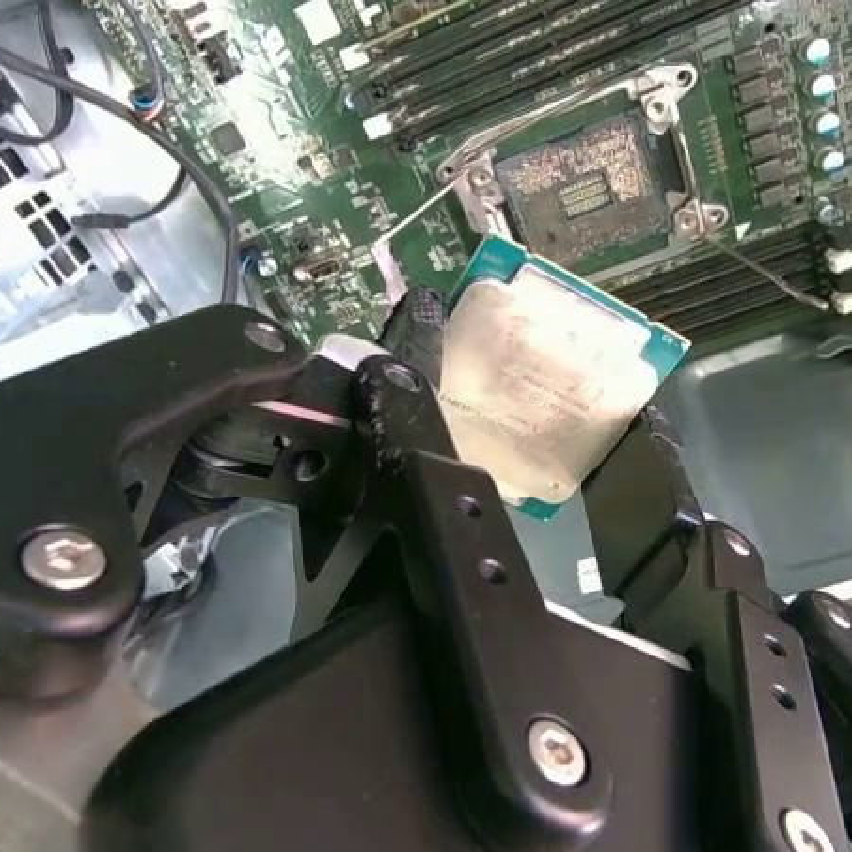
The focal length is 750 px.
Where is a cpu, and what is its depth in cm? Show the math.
Position in the image: (546, 392)
Edge pixels: (444, 332), (623, 435)
Size in the image = √((623 − 444)² + (435 − 332)²) = 207 px
Physical size ≈ 4.2 cm
Depth = focal length × physical size ÷ size in the image = 750 × 4.2 ÷ 207 = 15.2 cm
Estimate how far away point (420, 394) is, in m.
0.11
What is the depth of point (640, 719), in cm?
8.0
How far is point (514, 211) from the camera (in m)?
0.30
